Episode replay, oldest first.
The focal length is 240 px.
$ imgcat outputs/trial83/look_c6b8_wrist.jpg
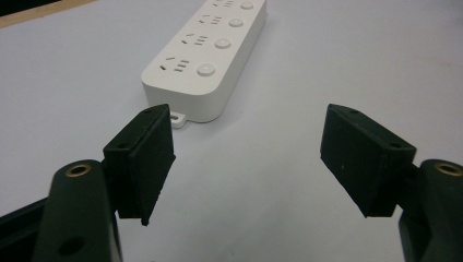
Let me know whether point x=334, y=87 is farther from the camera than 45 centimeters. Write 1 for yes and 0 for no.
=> 0
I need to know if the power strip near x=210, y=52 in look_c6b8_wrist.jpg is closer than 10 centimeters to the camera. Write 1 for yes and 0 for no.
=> 0
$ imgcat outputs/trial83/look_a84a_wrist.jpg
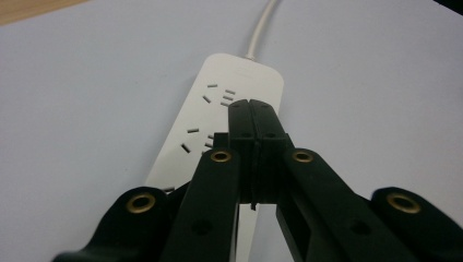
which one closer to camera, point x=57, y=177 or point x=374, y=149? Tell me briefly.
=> That's point x=57, y=177.
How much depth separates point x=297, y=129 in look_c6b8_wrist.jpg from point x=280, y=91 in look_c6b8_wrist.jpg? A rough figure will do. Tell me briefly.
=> Point x=280, y=91 in look_c6b8_wrist.jpg sits 3 centimeters further back.
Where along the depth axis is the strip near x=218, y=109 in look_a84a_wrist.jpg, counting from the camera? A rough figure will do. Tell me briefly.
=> 18 centimeters from the camera.
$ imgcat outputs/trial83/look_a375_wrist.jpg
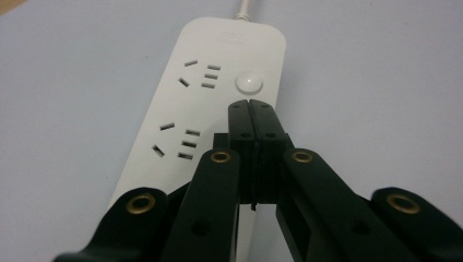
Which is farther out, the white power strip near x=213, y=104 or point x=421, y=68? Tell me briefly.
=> Farther: point x=421, y=68
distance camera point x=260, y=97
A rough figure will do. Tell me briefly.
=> Depth: 13 centimeters.
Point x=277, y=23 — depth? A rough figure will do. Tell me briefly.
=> That's 20 centimeters.
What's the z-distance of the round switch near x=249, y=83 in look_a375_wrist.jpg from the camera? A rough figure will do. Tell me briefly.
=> It's 14 centimeters away.
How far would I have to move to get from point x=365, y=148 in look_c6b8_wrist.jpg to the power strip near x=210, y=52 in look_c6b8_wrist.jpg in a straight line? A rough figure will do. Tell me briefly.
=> 17 centimeters or so.
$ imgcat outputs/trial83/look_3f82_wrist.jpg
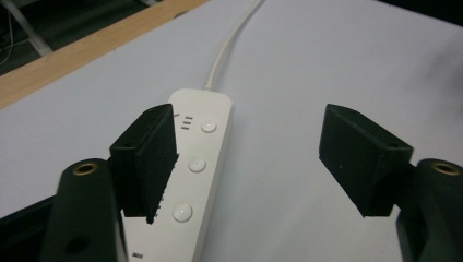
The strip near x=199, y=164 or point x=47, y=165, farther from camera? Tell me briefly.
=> I think point x=47, y=165.
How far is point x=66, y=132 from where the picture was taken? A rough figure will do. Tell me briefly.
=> I'd estimate 27 centimeters.
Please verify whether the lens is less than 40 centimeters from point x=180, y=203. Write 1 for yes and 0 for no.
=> 1
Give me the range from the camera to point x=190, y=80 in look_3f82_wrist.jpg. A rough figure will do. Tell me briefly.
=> It's about 32 centimeters away.
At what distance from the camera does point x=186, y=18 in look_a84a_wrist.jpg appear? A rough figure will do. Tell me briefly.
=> 28 centimeters from the camera.
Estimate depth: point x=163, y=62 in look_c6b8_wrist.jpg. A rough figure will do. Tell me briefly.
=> I'd say 21 centimeters.
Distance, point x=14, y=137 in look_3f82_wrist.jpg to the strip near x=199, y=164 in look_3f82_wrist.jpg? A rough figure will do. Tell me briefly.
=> ~23 centimeters
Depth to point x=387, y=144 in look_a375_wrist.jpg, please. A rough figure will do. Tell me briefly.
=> I'd say 15 centimeters.
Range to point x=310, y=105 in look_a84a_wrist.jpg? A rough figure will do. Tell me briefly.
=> Maybe 23 centimeters.
